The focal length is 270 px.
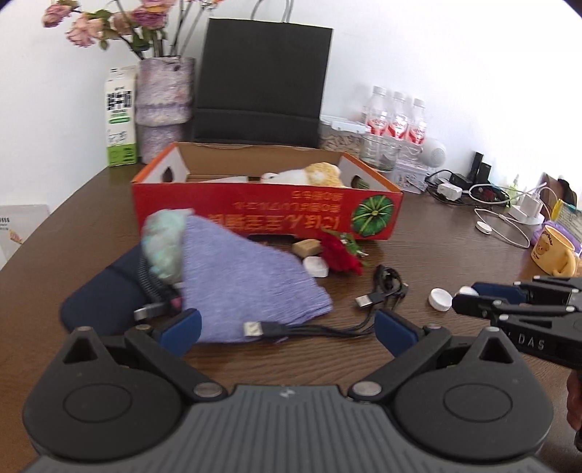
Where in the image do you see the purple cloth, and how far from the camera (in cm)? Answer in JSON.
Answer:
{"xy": [247, 280], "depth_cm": 23.4}

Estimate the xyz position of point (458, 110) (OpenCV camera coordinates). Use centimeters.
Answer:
(50.3, -39.2, 61.6)

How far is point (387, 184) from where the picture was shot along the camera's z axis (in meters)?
0.356

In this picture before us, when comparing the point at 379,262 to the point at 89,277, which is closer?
the point at 89,277

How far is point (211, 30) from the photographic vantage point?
0.393 meters

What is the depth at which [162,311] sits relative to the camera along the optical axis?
0.602 ft

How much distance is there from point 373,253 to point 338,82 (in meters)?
0.461

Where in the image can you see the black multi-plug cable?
(327, 330)

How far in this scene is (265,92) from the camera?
1.566 ft

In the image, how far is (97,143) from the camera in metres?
0.567

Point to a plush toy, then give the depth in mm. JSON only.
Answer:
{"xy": [309, 175], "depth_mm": 362}

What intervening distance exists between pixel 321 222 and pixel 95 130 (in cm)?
66.0

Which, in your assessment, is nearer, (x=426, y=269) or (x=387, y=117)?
(x=426, y=269)

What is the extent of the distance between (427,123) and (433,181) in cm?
16.7

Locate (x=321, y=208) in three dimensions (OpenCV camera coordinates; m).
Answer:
(0.038, -0.041, 0.311)

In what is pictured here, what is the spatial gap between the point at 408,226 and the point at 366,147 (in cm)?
20.5

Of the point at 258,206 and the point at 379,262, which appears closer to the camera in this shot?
the point at 258,206

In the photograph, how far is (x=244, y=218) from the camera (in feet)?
0.987

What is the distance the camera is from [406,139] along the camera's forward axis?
0.614m

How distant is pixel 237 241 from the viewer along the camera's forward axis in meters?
0.239
